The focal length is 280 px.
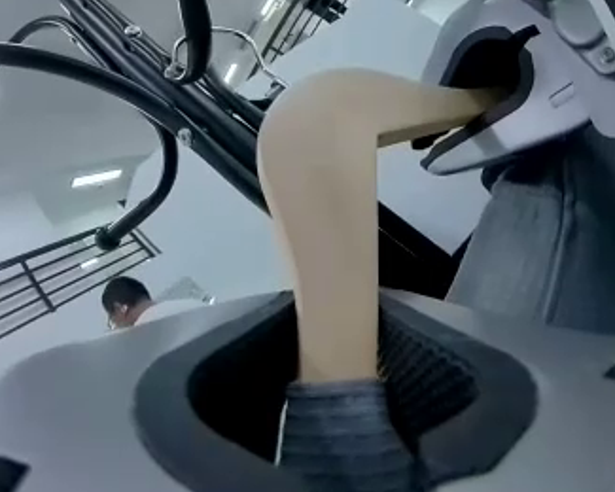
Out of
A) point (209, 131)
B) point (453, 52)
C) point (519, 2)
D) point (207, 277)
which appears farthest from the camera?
point (207, 277)

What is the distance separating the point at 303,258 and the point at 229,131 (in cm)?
11.1

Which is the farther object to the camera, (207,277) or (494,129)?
(207,277)

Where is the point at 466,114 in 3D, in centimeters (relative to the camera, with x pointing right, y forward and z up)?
(8.3, 12.2, 6.4)

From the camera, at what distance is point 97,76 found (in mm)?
144

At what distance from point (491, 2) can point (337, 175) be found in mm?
126

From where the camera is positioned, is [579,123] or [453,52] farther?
[453,52]

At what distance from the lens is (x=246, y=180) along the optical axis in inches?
6.48

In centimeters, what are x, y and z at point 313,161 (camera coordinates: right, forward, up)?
(0.2, 10.4, 3.1)

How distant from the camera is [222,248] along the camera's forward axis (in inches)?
130.24

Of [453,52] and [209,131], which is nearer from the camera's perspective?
[453,52]

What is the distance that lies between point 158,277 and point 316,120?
393.9 cm

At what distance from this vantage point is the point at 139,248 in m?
3.737

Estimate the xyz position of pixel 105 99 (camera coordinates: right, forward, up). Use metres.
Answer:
(-3.652, 3.994, 2.298)

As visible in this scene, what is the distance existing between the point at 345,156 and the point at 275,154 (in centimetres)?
2.8

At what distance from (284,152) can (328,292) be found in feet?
0.177

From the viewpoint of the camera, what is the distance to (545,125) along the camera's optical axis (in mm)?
98

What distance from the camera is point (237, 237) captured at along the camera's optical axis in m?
3.168

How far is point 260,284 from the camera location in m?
3.289

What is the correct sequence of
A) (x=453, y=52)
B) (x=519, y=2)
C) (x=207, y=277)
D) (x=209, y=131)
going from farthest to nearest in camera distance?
1. (x=207, y=277)
2. (x=209, y=131)
3. (x=453, y=52)
4. (x=519, y=2)

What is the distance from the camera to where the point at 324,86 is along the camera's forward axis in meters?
0.107

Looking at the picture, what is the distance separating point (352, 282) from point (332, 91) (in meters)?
0.078

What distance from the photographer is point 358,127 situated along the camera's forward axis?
10.9 centimetres
